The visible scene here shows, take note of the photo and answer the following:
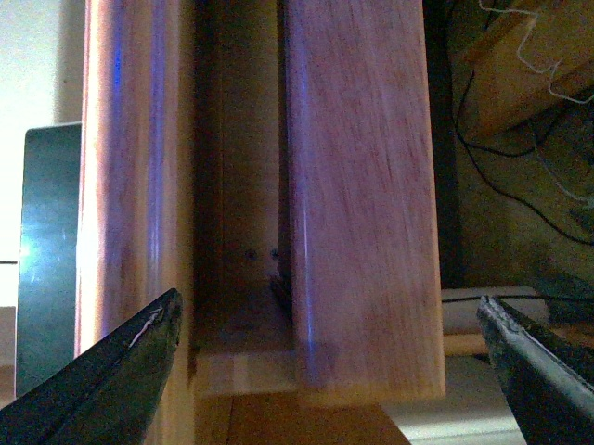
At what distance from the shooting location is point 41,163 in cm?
39.9

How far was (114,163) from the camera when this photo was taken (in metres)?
0.102

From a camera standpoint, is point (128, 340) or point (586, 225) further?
point (586, 225)

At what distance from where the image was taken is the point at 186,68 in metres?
0.120

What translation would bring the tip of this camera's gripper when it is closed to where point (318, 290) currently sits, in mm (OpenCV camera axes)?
(-2, -3, 9)

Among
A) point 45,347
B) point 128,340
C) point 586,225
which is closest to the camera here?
point 128,340

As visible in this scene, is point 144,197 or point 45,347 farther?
point 45,347

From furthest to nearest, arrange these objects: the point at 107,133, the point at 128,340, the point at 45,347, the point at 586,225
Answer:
1. the point at 586,225
2. the point at 45,347
3. the point at 107,133
4. the point at 128,340

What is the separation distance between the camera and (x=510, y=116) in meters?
0.822

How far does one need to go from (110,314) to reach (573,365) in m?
0.108

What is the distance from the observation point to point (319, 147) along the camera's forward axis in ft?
0.370

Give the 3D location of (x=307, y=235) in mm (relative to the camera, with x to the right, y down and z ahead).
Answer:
(3, 2, 111)

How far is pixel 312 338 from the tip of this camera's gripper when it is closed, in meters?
0.015

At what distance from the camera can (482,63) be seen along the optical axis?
2.880ft

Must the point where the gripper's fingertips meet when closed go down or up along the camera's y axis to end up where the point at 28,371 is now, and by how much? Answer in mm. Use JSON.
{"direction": "down", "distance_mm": 126}

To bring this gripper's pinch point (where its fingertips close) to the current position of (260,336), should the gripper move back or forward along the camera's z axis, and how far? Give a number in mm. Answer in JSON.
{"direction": "forward", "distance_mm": 41}

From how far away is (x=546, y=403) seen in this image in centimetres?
7.7

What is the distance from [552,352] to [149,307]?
0.089 m

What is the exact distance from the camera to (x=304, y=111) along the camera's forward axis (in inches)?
4.46

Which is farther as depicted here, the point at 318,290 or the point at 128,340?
the point at 318,290

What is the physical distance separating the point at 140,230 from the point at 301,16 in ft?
0.265

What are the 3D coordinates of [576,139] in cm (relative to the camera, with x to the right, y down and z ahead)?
(58.2, -18.3, 76.2)

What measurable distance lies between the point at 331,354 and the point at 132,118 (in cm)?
8.9

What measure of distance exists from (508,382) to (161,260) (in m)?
0.095

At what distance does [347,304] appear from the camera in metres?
0.110

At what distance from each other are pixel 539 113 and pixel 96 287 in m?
1.001

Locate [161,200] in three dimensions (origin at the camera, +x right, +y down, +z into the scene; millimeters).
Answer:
(-38, -8, 106)
